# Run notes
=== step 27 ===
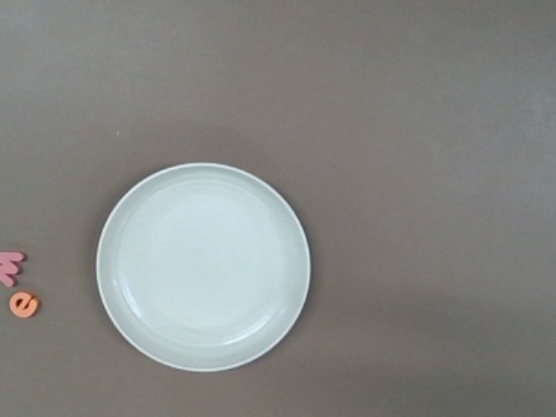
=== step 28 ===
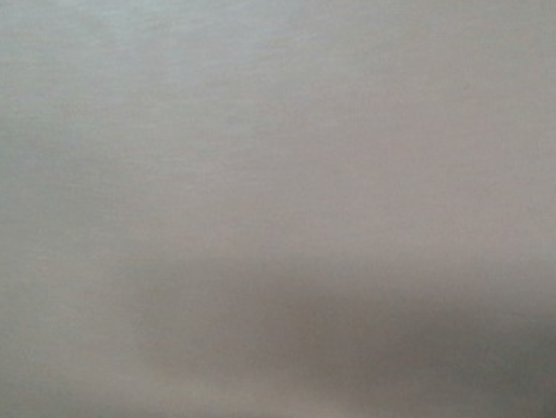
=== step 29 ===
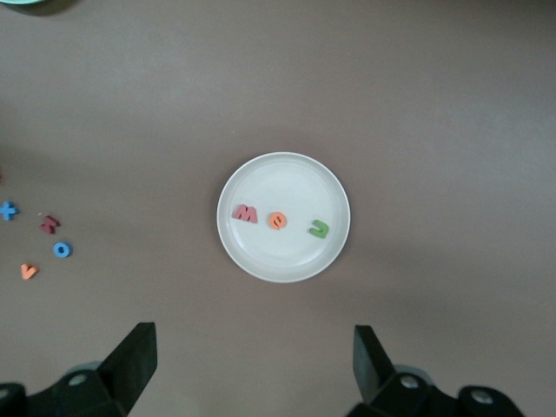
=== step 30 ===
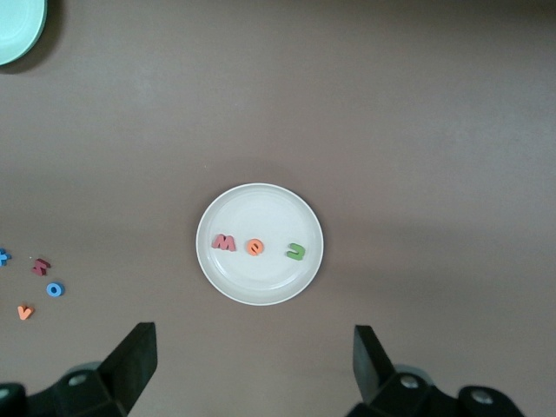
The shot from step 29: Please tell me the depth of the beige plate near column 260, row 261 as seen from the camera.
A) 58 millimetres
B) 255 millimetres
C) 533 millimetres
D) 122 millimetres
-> C
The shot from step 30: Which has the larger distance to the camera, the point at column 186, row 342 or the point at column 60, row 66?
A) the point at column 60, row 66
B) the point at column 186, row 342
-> B
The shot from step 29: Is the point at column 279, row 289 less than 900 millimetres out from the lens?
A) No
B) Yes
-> B
